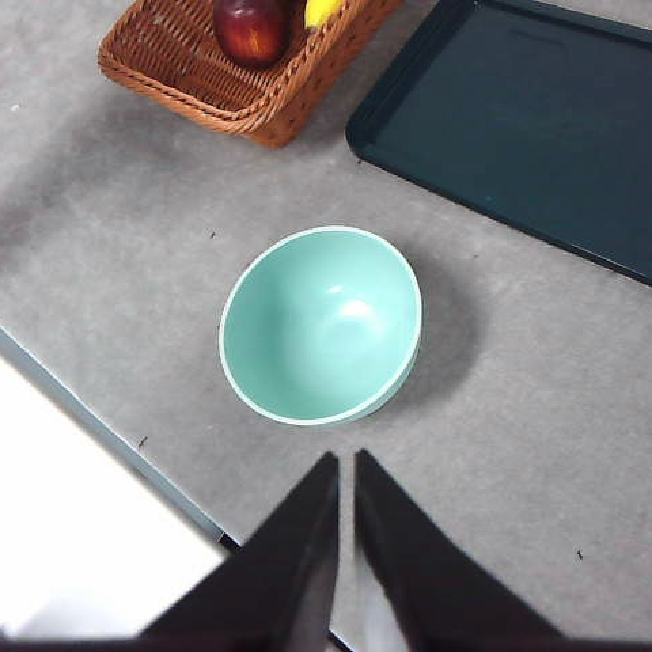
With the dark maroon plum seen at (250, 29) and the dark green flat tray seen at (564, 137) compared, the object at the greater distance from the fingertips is the dark maroon plum.
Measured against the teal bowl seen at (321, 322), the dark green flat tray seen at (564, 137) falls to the right in the image.
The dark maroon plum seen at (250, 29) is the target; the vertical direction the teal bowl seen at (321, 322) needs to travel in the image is up.
